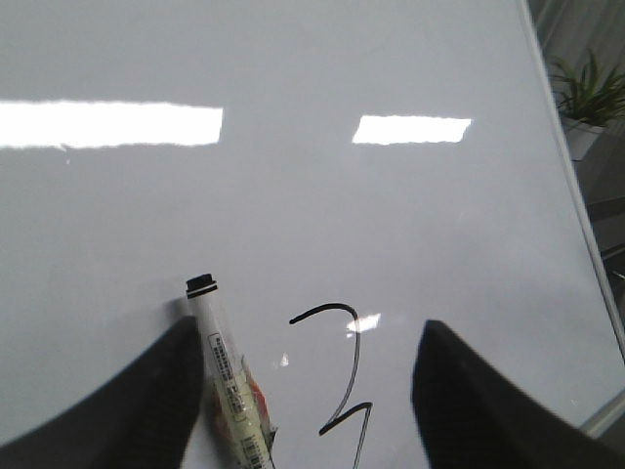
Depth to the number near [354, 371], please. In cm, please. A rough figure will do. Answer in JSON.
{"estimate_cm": 31}
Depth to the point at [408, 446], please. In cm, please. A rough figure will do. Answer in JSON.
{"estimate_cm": 32}
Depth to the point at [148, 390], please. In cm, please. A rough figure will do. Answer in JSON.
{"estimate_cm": 8}
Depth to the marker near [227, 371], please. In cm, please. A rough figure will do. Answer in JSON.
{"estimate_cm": 23}
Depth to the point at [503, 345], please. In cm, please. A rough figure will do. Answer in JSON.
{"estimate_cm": 41}
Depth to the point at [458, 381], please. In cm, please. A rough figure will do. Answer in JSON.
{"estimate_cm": 9}
